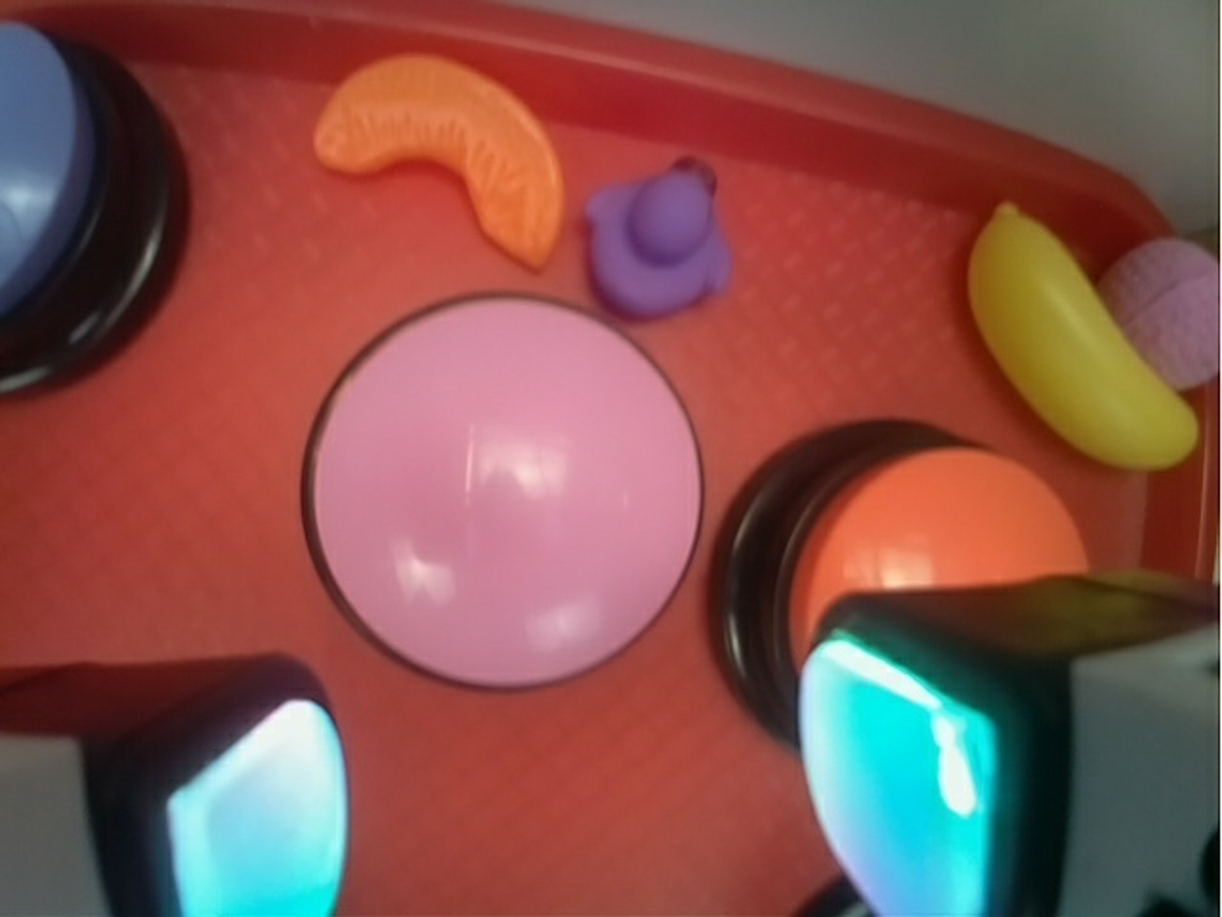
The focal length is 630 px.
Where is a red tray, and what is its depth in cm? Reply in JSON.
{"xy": [613, 791], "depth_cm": 14.9}
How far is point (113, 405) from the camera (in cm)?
13.5
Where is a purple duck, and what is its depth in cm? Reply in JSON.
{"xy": [659, 253], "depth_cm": 13.4}
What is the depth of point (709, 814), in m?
0.153
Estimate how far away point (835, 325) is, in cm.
15.8
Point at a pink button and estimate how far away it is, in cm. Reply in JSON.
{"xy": [503, 488], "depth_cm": 11.4}
